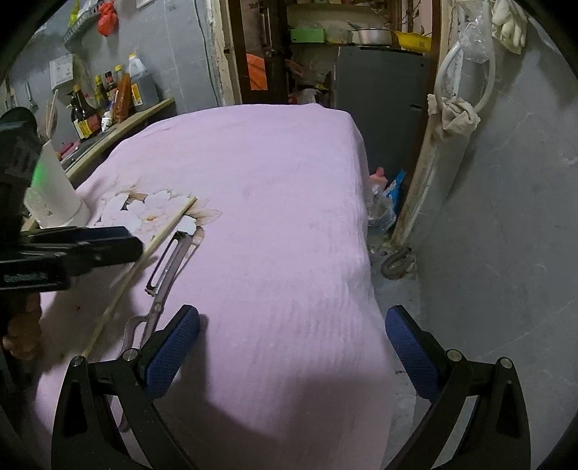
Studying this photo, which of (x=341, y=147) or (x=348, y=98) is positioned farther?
(x=348, y=98)

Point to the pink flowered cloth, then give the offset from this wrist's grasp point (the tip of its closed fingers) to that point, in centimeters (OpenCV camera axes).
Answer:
[271, 188], offset (-1.9, -8.8, 7.3)

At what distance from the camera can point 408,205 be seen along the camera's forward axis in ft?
2.786

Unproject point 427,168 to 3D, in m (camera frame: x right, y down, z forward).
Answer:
(0.498, -0.273, 0.662)

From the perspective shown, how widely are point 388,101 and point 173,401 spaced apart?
3.780ft

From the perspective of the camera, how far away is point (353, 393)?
9.4cm

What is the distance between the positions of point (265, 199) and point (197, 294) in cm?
10.2

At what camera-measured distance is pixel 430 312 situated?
28.70 inches

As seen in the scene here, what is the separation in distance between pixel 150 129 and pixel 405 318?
0.511 metres

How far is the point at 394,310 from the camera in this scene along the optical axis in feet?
0.328

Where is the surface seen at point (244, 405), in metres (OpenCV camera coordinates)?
(-0.024, 0.083, 0.090)

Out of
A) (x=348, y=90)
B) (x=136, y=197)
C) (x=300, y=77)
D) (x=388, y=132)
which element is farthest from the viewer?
(x=300, y=77)

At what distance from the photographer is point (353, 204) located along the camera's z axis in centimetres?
18.7

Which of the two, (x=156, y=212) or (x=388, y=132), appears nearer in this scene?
(x=156, y=212)

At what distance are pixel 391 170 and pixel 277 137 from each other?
103.4 centimetres

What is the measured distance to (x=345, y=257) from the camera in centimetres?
15.1

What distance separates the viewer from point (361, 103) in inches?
32.92

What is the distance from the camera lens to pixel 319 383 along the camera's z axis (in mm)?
98
